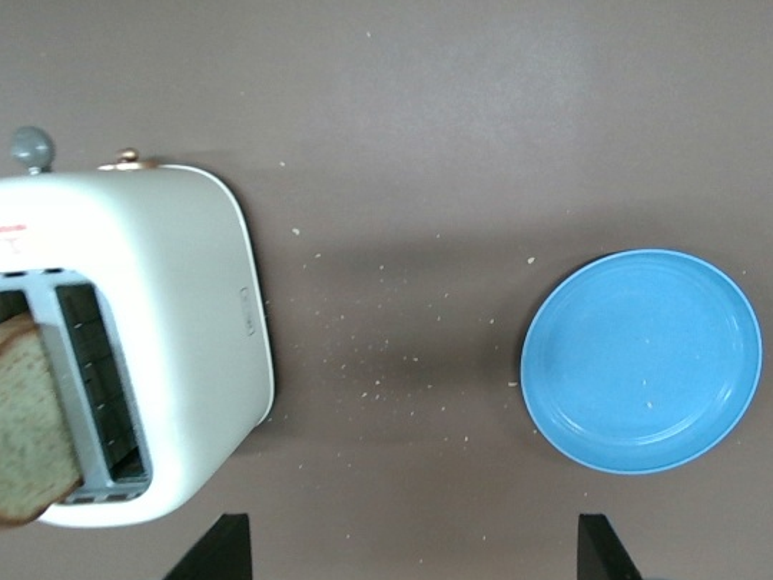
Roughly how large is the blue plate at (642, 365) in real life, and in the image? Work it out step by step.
True size ≈ 19.7 cm
Opposite edges: (521, 361), (760, 361)
Size in pixels = 760 − 521 = 239 px
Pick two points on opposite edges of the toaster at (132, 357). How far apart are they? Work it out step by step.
True size ≈ 21.9 cm
Opposite edges: (101, 168), (159, 515)
Size in pixels = √((159 − 101)² + (515 − 168)²) = 352 px
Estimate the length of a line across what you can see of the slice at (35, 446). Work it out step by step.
True size ≈ 11.1 cm
Opposite edges: (35, 324), (35, 517)
Size in pixels = 517 − 324 = 193 px
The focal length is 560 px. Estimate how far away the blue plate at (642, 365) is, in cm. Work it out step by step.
Depth = focal length × true size ÷ size in pixels = 560 × 19.7 ÷ 239 = 46.2 cm
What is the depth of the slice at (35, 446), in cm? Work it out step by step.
Depth = focal length × true size ÷ size in pixels = 560 × 11.1 ÷ 193 = 32.2 cm
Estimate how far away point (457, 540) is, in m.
0.538
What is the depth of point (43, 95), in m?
0.438
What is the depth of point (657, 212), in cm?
44.8
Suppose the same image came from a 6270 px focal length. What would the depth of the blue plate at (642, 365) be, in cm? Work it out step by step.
Depth = focal length × true size ÷ size in pixels = 6270 × 19.7 ÷ 239 = 516.8 cm
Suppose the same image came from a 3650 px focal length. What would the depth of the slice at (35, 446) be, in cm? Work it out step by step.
Depth = focal length × true size ÷ size in pixels = 3650 × 11.1 ÷ 193 = 209.9 cm
